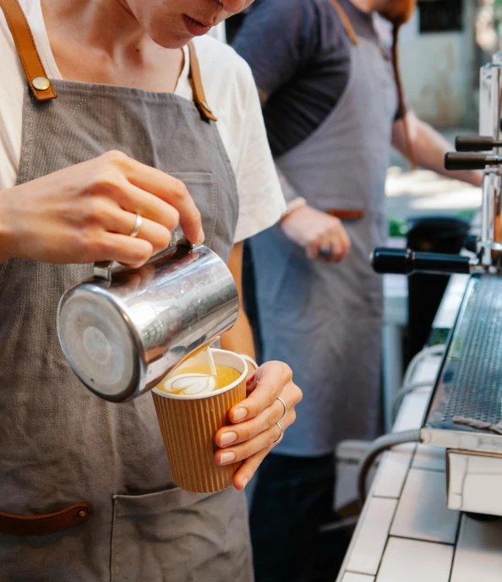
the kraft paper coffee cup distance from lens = 737 mm
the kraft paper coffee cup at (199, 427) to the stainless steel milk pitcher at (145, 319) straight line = 120 mm
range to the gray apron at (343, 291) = 1511 mm
